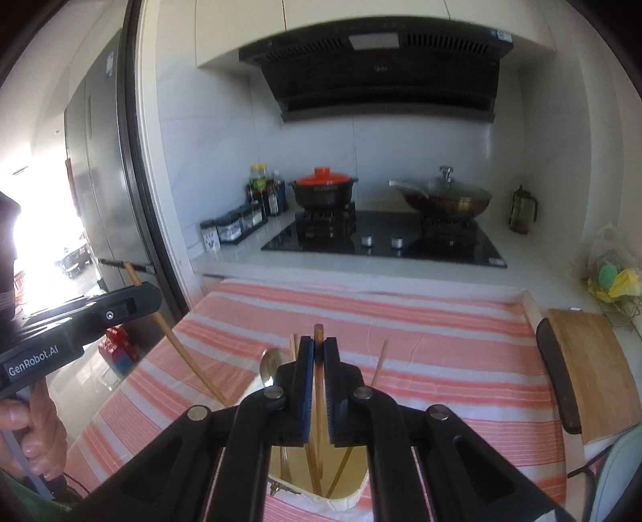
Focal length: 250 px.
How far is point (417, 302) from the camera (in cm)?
55.4
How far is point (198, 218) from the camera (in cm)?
80.5
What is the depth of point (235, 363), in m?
0.448
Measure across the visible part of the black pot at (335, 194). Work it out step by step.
Actual span ≈ 19.7 cm
Edge pixels: (294, 196), (351, 193)
Span in pixels = √((351 - 294)² + (196 - 193)²) = 57 px
